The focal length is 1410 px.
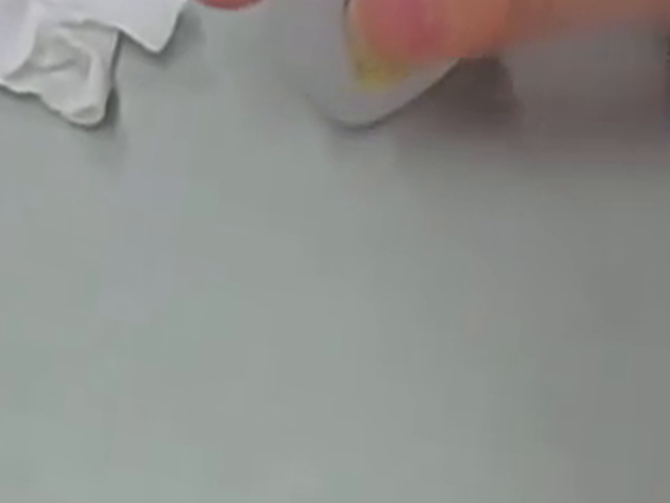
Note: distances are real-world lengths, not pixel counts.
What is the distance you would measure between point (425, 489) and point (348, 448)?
0.01 m

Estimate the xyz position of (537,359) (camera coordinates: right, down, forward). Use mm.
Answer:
(32, 18, 233)

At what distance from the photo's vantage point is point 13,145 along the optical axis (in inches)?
10.46

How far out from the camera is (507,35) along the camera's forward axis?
0.24m

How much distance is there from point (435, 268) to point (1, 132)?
8.9cm

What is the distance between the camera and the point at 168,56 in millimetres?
276

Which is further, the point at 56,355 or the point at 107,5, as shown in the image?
the point at 107,5

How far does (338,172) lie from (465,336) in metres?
0.04

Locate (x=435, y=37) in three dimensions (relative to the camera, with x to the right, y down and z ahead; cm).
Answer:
(1.6, -3.6, 24.2)

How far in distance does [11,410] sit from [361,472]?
59 mm

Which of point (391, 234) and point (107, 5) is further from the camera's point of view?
point (107, 5)

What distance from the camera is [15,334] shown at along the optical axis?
24.0 cm

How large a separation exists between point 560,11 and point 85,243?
0.09 meters

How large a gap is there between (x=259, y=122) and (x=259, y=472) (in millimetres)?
66

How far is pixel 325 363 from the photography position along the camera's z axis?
23.3 cm

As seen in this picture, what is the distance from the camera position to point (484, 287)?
240mm

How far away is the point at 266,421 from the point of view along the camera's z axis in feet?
0.75

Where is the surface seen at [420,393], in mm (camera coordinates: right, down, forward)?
(14, 23, 229)

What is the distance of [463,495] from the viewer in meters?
0.22

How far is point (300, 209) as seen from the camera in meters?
0.25
